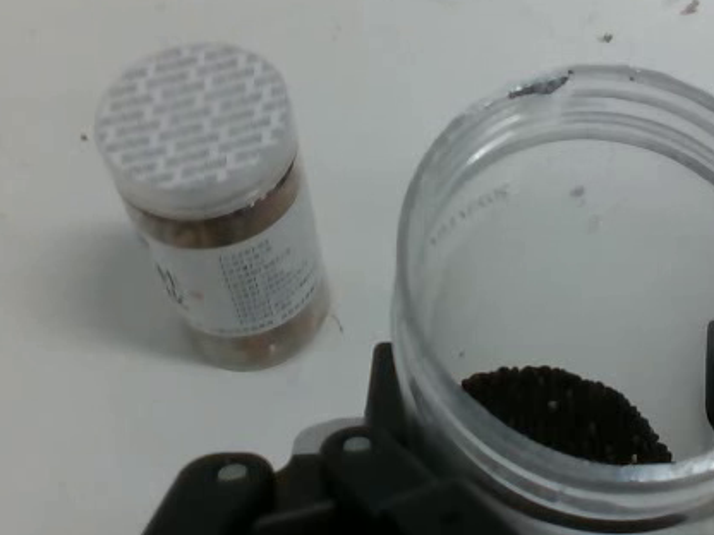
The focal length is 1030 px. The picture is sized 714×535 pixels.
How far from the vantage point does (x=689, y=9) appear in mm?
510

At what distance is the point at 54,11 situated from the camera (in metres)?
0.549

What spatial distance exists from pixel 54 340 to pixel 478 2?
0.868 ft

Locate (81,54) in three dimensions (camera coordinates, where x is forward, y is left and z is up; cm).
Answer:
(52.9, 13.8, 10.7)

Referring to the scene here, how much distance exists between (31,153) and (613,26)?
28.6cm

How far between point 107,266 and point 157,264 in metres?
0.091

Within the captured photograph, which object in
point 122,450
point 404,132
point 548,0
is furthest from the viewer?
point 548,0

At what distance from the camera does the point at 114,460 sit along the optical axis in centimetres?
40.4

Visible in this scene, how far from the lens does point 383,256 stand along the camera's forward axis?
445 millimetres

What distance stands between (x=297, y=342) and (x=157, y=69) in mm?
124

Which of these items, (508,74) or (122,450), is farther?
(508,74)

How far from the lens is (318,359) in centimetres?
42.0

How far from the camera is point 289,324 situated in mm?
401

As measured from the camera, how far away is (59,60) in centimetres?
52.8

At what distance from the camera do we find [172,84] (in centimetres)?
34.7

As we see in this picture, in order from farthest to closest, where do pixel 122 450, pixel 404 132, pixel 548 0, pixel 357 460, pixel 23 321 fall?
pixel 548 0, pixel 404 132, pixel 23 321, pixel 122 450, pixel 357 460

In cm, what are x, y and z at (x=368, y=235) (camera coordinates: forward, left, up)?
(45.2, -0.5, 1.4)

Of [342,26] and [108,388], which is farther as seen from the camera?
[342,26]

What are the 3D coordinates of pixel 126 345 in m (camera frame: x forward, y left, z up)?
(0.432, 0.095, -0.032)

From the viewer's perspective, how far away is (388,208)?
0.459 metres

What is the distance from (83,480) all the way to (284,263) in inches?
4.62

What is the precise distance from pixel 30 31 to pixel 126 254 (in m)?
0.157

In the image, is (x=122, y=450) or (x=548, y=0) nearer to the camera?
(x=122, y=450)
